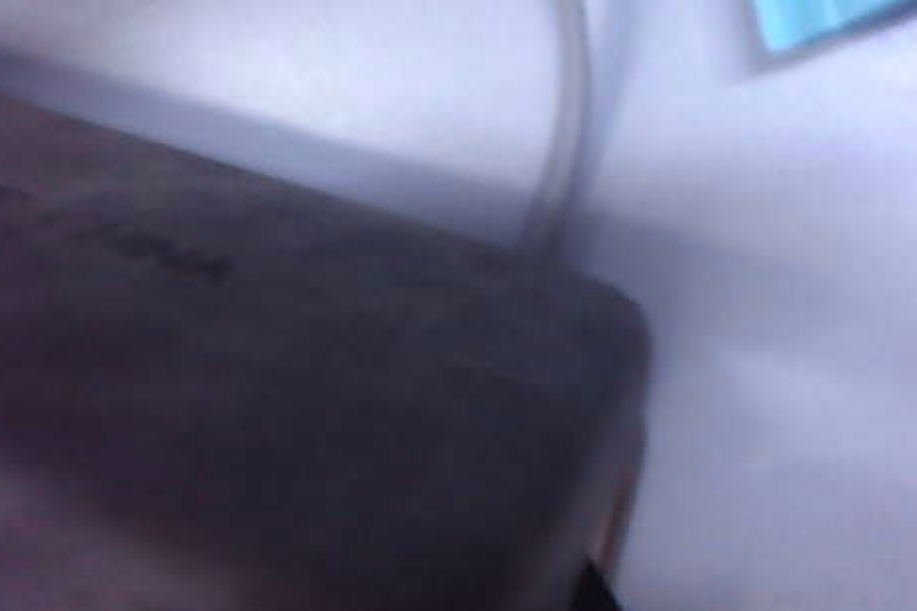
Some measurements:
**Question:** How much lateral travel brings the tool tip in line with the blurred grey case at pixel (240, 394) (mm)? Tell me briefly.
**Answer:** About 13 millimeters to the left.

**Question:** Figure out if the end effector must move up or down in its own image frame to point at the blurred grey case at pixel (240, 394). Tell me briefly.
**Answer:** Up in the wrist-cam view.

